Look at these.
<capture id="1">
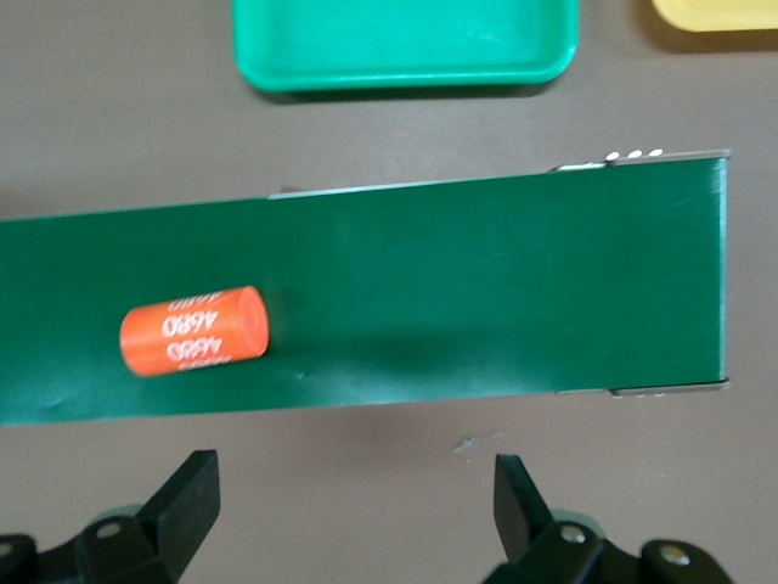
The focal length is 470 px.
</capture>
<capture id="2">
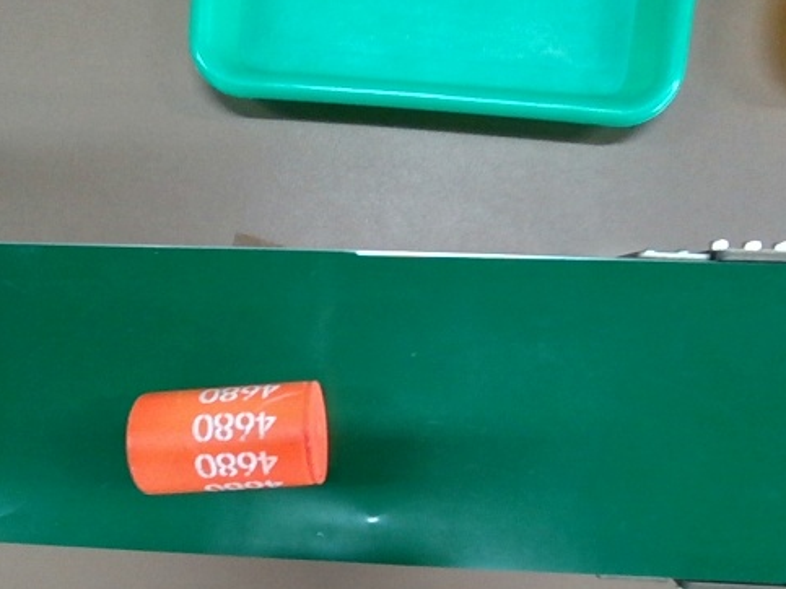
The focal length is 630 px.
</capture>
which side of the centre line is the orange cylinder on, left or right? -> left
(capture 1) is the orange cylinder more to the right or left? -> left
